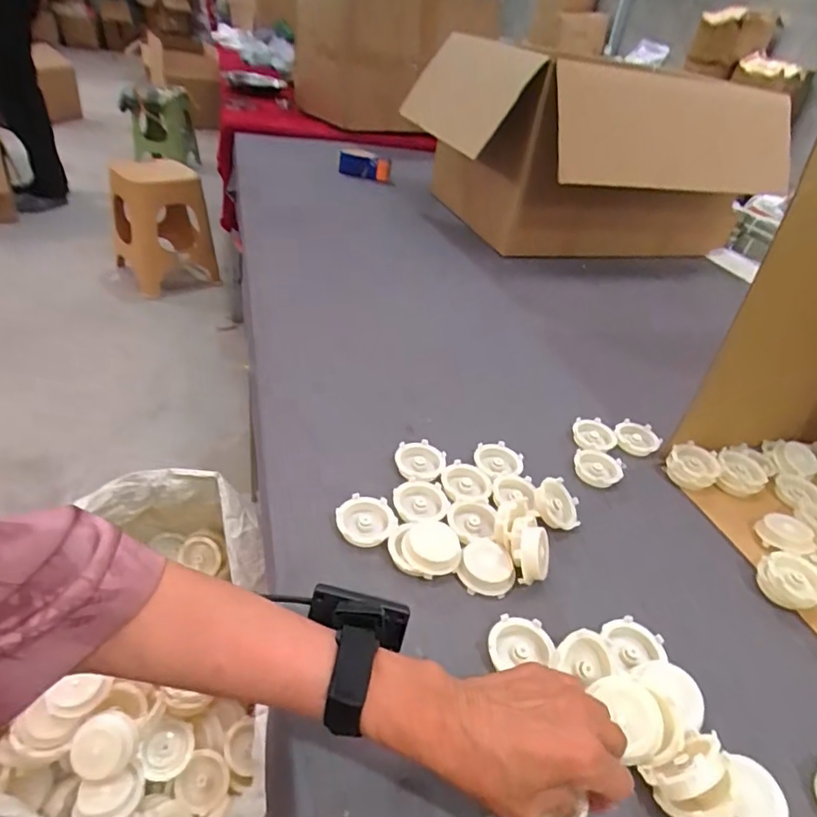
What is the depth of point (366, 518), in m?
0.542
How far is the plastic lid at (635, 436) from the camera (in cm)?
73.9
